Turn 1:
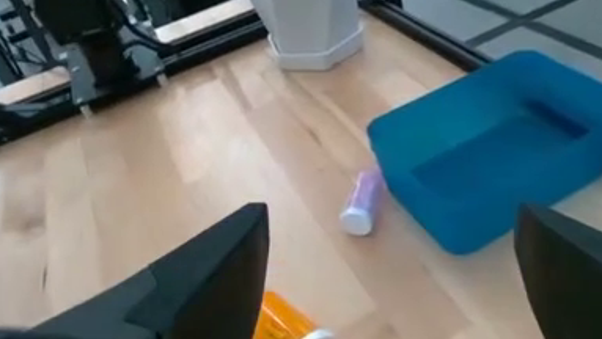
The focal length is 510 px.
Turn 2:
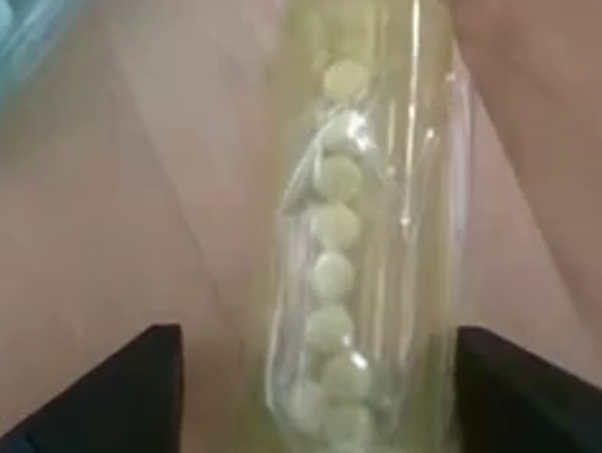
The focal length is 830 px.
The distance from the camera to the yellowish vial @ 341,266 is 10.9 centimetres.
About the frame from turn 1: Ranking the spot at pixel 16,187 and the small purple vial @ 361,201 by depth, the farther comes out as the spot at pixel 16,187.
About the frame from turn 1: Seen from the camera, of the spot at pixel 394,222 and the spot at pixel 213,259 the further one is the spot at pixel 394,222.
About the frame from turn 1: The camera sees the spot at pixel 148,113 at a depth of 67.4 centimetres.
